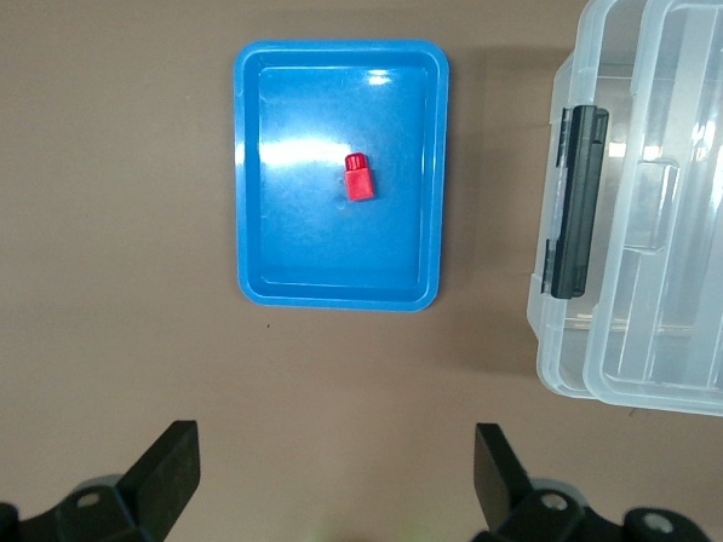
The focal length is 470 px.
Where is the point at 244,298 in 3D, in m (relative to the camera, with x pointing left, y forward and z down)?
(0.165, 0.659, 0.038)

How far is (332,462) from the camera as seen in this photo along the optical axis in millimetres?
693

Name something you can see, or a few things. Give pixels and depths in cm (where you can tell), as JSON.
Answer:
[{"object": "black latch", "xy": [574, 201], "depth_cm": 43.1}, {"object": "clear box", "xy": [568, 355]}, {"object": "blue tray", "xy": [251, 184], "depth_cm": 61.4}, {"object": "red block", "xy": [360, 179], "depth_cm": 58.6}]

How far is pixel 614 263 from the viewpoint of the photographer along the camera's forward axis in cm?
42.0

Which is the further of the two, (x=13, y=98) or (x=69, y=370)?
(x=69, y=370)

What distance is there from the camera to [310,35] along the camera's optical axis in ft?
1.93

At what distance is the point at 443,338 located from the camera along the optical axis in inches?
25.30

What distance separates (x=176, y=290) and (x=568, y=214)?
518mm

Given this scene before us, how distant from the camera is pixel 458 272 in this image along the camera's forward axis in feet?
2.05

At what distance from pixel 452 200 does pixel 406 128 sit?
0.11m

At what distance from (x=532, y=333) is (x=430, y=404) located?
173 mm

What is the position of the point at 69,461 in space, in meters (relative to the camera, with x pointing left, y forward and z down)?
(0.459, 0.735, 0.300)

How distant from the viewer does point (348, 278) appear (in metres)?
0.64

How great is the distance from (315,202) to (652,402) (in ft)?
1.46

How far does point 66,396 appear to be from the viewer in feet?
2.34

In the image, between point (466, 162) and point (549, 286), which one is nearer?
point (549, 286)

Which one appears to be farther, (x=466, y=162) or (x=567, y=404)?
(x=567, y=404)

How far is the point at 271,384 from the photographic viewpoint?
0.68 meters
